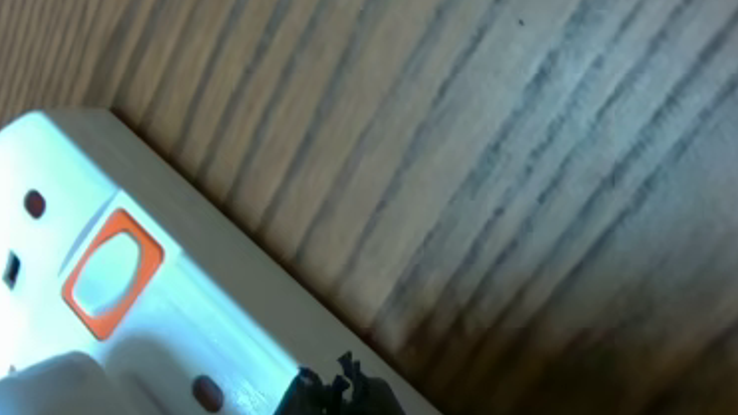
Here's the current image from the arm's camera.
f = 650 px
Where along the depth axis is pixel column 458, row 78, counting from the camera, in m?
About 0.105 metres
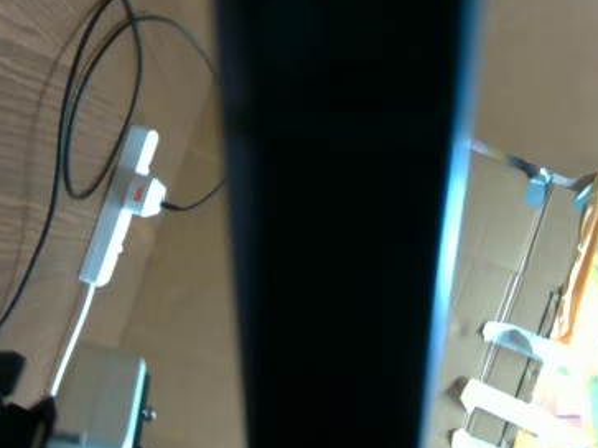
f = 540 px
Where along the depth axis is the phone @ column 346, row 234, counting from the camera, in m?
About 0.047 metres
